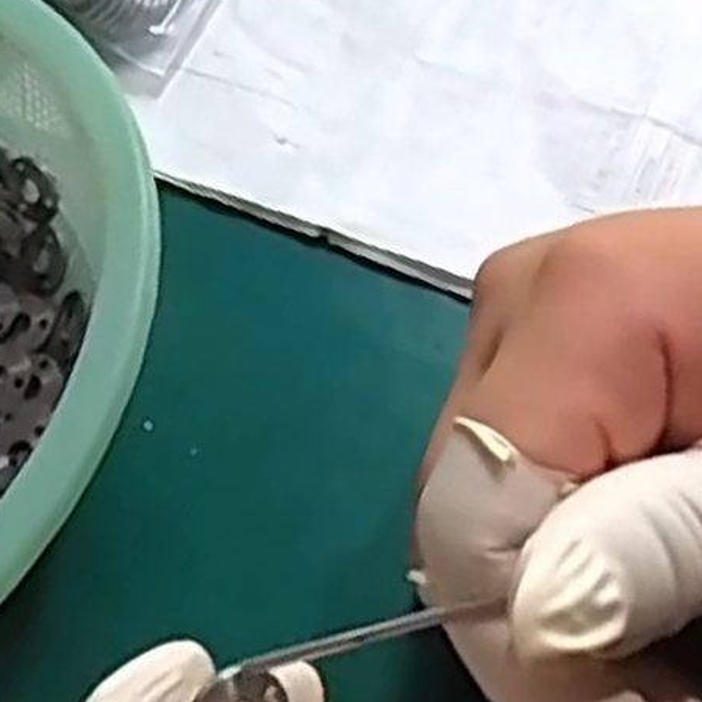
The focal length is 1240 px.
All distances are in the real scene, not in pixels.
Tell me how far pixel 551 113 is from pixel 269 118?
0.073 meters

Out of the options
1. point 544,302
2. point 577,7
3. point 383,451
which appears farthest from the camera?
point 577,7

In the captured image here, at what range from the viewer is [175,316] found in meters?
0.301

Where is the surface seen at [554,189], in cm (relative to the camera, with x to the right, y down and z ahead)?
(5.0, -4.0, 30.1)

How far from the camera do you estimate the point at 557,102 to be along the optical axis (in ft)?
1.028

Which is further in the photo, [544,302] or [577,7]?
[577,7]

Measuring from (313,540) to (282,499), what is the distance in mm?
12

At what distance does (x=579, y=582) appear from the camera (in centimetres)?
16.8

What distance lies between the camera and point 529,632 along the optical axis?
0.538ft

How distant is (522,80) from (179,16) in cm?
9.6

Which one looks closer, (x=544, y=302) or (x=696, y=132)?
(x=544, y=302)

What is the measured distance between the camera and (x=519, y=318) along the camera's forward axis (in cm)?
19.7

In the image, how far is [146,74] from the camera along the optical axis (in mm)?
328

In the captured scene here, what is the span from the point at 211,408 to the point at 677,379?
130 mm

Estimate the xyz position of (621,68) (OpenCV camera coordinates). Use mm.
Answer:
(71, -74, 315)

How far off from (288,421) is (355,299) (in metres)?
0.034

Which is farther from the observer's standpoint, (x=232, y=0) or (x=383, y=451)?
(x=232, y=0)

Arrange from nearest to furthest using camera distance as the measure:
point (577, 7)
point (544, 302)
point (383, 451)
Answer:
point (544, 302), point (383, 451), point (577, 7)

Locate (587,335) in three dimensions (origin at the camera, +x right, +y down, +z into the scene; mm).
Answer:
(35, -2, 185)

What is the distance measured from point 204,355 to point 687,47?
14.9 centimetres

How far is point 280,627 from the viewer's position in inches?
10.32

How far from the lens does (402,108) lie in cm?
31.6

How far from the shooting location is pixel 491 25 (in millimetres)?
326
